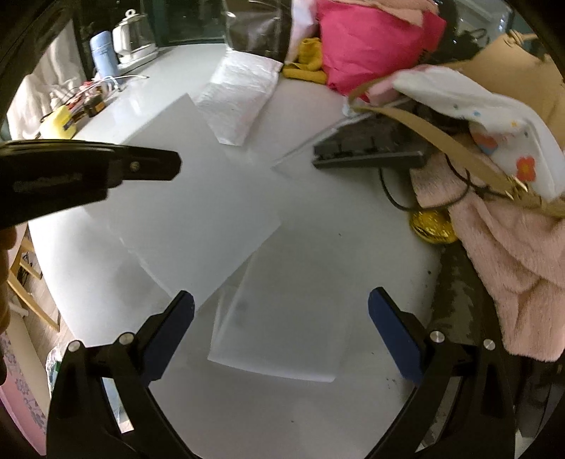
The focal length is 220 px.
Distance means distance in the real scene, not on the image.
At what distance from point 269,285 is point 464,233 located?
7.40 inches

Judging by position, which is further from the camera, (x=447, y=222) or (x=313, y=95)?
(x=313, y=95)

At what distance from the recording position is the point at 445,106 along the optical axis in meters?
0.130

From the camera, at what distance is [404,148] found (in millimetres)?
141

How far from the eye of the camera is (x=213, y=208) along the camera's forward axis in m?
0.144

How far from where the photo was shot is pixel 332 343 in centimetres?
14.4

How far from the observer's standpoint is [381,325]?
9.2 centimetres

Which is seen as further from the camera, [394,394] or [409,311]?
[409,311]

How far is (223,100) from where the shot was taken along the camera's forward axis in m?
0.267

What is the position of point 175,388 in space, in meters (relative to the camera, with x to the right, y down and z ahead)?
(-0.077, 0.114, 0.114)

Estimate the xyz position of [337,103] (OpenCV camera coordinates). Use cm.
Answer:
(9.9, -22.4, 31.7)

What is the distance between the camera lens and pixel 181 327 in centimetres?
9.1

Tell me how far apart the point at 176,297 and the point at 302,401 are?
115mm

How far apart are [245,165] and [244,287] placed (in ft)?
0.430

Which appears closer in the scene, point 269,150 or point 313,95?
point 269,150

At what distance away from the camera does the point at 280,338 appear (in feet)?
0.469

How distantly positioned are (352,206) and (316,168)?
0.060 m

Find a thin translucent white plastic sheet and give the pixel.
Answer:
(198,197)
